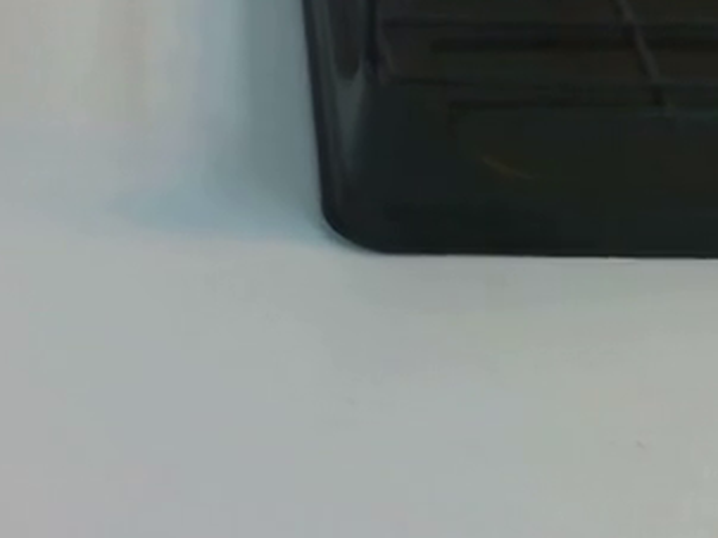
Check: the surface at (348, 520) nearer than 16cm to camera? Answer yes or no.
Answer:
no
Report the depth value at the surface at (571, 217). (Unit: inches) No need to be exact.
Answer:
14in
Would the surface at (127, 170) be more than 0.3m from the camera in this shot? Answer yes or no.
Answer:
yes
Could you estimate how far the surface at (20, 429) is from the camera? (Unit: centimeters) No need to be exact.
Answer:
32cm
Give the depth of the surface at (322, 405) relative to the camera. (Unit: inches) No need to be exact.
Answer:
13in
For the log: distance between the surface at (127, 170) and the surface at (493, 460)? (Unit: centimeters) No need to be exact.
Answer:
14cm
